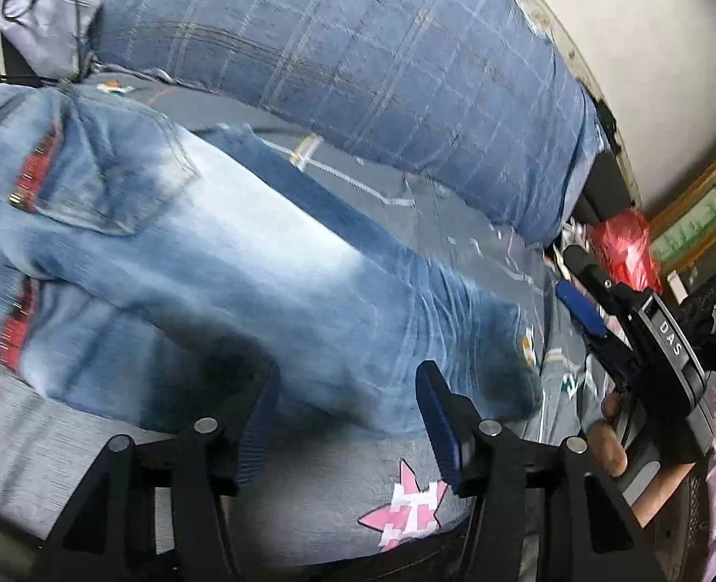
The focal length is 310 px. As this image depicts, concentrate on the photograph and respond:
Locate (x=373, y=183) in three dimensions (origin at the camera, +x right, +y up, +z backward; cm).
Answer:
(2.0, 13.7, -38.0)

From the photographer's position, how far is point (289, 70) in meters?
0.33

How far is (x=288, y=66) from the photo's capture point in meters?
0.32

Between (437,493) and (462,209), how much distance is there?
457 millimetres

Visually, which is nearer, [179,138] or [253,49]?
[179,138]

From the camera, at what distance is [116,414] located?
0.11 metres

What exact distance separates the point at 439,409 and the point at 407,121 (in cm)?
45.3

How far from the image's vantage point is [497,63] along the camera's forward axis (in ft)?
1.29

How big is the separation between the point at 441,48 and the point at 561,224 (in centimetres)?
57.9

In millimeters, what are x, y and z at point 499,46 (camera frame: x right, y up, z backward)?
(251, 420, -371)

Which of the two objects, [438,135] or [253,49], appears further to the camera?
[438,135]

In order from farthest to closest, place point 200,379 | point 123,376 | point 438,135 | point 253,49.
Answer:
point 438,135, point 253,49, point 200,379, point 123,376

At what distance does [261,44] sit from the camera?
0.951ft

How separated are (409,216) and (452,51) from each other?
0.970ft

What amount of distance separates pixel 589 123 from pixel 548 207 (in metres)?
0.26

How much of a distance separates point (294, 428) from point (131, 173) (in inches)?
7.01

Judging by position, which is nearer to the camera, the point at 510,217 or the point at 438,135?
the point at 438,135

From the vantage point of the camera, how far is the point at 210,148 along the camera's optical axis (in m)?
0.16

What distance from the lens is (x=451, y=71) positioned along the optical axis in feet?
1.27

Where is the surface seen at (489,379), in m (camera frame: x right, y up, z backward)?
(0.136, -0.092, -0.293)

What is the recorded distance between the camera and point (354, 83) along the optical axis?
0.36 meters

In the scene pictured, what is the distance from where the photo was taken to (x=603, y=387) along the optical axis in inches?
19.06

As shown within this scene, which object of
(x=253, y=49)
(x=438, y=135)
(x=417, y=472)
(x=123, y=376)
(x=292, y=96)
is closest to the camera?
(x=123, y=376)
